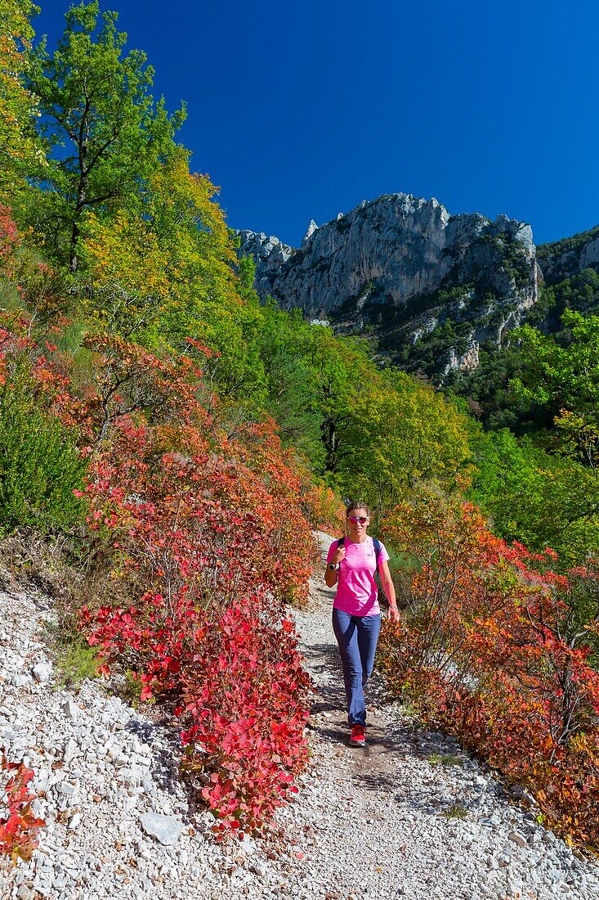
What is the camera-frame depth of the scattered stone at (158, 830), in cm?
244.5
